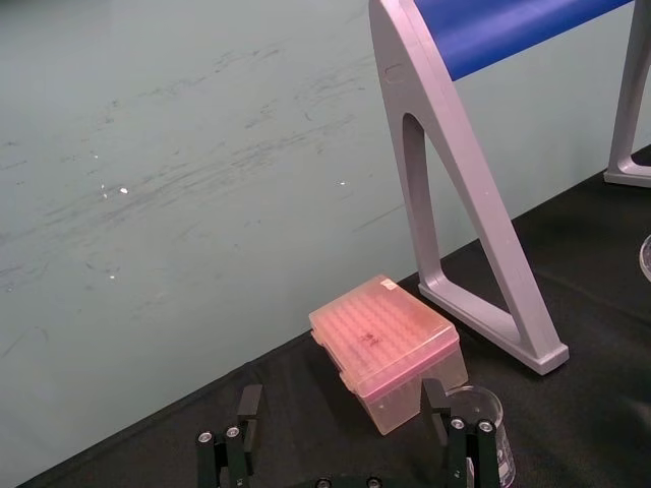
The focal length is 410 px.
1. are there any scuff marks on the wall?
yes, the wall has scuffs and scratches on it.
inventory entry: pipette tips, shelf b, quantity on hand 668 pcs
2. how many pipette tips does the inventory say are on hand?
668 pcs
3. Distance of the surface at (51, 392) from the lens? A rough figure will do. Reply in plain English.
Measured from the camera, the surface at (51, 392) is 68 centimetres away.
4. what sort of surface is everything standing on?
a black cloth-like surface
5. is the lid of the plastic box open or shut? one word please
shut
